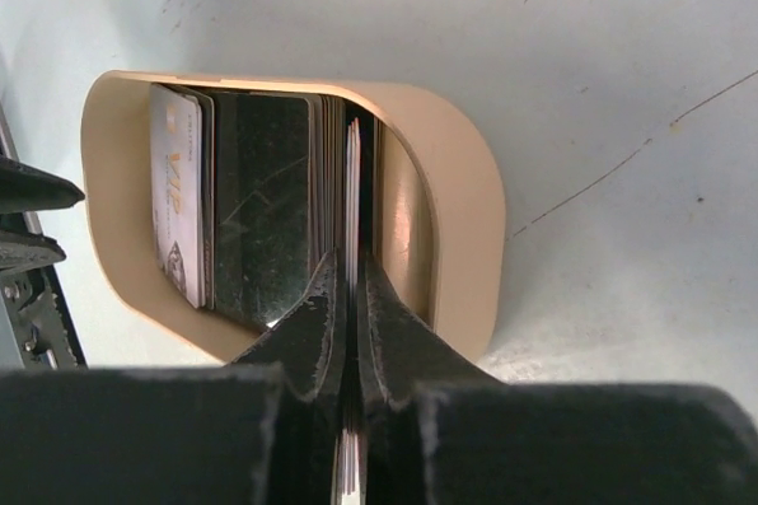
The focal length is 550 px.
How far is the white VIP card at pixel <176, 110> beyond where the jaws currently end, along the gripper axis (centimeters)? 8.4 centimeters or so.
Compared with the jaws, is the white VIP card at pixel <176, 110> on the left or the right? It's left for the white VIP card at pixel <176, 110>.
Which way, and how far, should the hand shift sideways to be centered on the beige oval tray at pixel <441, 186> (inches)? From here, 0.8 inches to the right.
